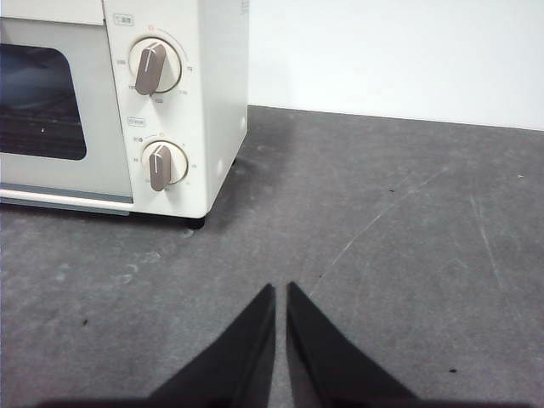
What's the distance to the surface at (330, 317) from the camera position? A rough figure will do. 28 centimeters
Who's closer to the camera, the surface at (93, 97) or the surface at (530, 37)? The surface at (93, 97)
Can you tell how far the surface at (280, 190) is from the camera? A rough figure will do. 44 centimeters
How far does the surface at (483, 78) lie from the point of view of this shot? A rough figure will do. 66 centimeters
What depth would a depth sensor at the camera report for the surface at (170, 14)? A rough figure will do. 25 centimeters
